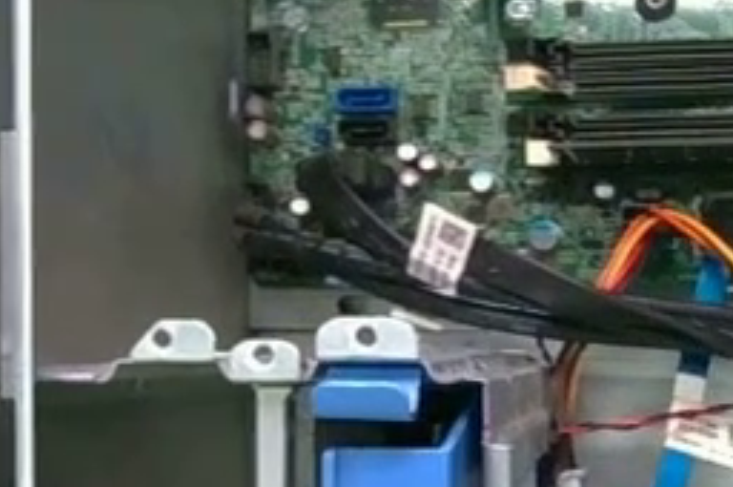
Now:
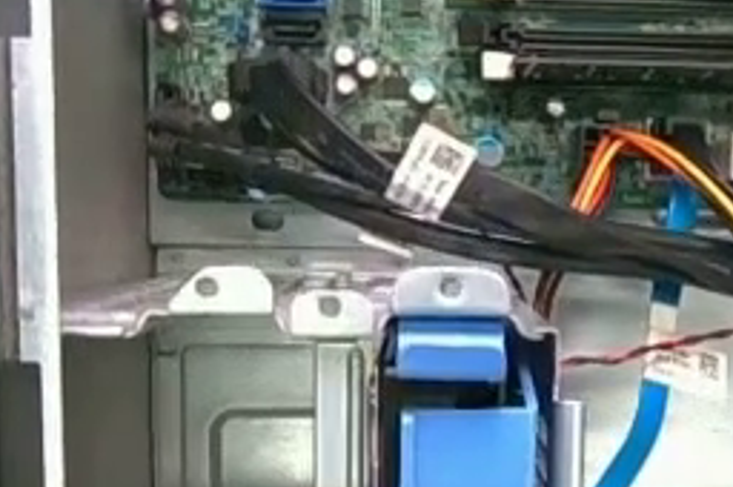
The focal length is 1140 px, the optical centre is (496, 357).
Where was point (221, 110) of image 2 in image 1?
[300, 205]
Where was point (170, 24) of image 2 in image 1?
[257, 132]
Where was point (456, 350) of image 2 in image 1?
[364, 391]
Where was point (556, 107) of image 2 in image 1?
[604, 189]
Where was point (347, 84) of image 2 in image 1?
[411, 178]
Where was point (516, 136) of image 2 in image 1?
[574, 220]
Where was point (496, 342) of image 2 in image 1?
[408, 386]
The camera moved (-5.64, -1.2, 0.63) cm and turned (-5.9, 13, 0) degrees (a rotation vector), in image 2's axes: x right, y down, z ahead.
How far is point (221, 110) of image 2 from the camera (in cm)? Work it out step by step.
Same point in image 1: (300, 205)
Lens distortion: small
With the camera's turn undone = (300, 205) rotated by (5.9, -13, 0) degrees = (10, 68)
Parallax in x = 10 - 221 = -211 px
Pixels from centre = 10 - 496 = -486 px
Depth = (focal length · move right - pixels from centre · move ahead) / parallax = (1140 · (-5.64) - (-486) · 0.63) / (-211) = (-6429.6 - (-306.18)) / (-211) = -6123.42 / (-211) = 29.0 cm
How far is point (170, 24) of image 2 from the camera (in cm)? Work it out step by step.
Same point in image 1: (257, 132)
Lens distortion: small
With the camera's turn undone = (257, 132) rotated by (5.9, -13, 0) degrees = (-43, -17)
Parallax in x = -43 - 170 = -213 px
Pixels from centre = -43 - 496 = -539 px
Depth = (focal length · move right - pixels from centre · move ahead) / parallax = (1140 · (-5.64) - (-539) · 0.63) / (-213) = (-6429.6 - (-339.57)) / (-213) = -6090.03 / (-213) = 28.6 cm
